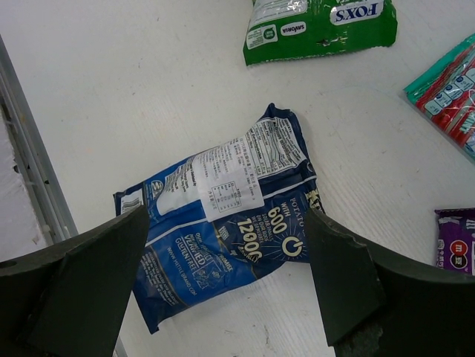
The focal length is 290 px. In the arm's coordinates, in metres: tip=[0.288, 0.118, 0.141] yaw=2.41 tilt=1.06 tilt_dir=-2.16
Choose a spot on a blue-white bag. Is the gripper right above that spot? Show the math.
Blue-white bag: pixel (228, 207)
Where the gripper would land: (258, 220)
Gap right in the picture ≈ -0.024 m
Gap up in the picture ≈ 0.011 m
Picture right, in the arm's axes = (cos(yaw), sin(yaw)) = (cos(2.41), sin(2.41)) = (-0.744, 0.668)
Picture up, in the arm's axes = (-sin(yaw), cos(yaw)) = (-0.668, -0.744)
Move = gap right * picture right + gap up * picture up = -0.024 * (-0.744, 0.668) + 0.011 * (-0.668, -0.744) = (0.011, -0.024) m
Goal = tip + move = (0.288, 0.118) + (0.011, -0.024) = (0.299, 0.094) m
Length of the move = sqrt(0.011^2 + (-0.024)^2) = 0.026 m
Lined up (within 0.02 m)? 0.026 >= 0.02, so no
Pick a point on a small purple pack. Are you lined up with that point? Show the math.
Small purple pack: pixel (456, 247)
Where the gripper would land: (258, 220)
Gap right in the picture ≈ 0.146 m
Gap up in the picture ≈ -0.019 m
Picture right, in the arm's axes = (cos(yaw), sin(yaw)) = (cos(2.41), sin(2.41)) = (-0.744, 0.668)
Picture up, in the arm's axes = (-sin(yaw), cos(yaw)) = (-0.668, -0.744)
Move = gap right * picture right + gap up * picture up = 0.146 * (-0.744, 0.668) + (-0.019) * (-0.668, -0.744) = (-0.096, 0.112) m
Goal = tip + move = (0.288, 0.118) + (-0.096, 0.112) = (0.192, 0.230) m
Length of the move = sqrt((-0.096)^2 + 0.112^2) = 0.148 m
Lined up (within 0.02 m)? 0.148 >= 0.02, so no
